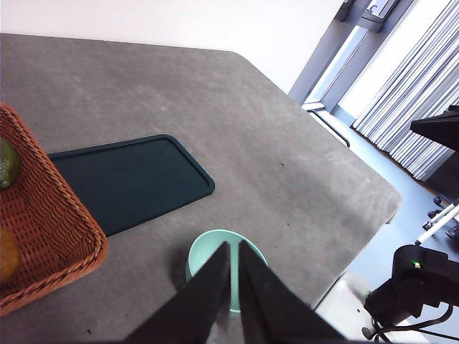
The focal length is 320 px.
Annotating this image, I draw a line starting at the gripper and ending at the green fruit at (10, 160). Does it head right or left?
Left.
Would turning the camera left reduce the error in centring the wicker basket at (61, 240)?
Yes.
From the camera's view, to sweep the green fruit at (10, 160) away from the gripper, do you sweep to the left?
Yes.
